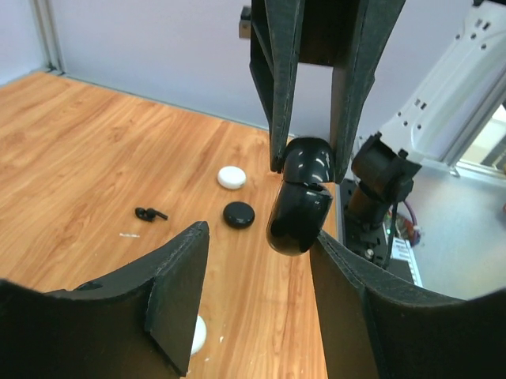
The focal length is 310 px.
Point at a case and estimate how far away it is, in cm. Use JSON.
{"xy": [300, 201], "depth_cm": 11.0}
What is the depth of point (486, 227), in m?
0.594
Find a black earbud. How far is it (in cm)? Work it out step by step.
Pixel: (151, 214)
Endpoints: (136, 214), (166, 214)
Span in pixels = 166 − 136 = 30 px
Real span ≈ 4.2 cm
Distance = focal length × real span ÷ span in pixels = 310 × 4.2 ÷ 30 = 43.4 cm
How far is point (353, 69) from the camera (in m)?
0.119
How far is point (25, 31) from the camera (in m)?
0.688
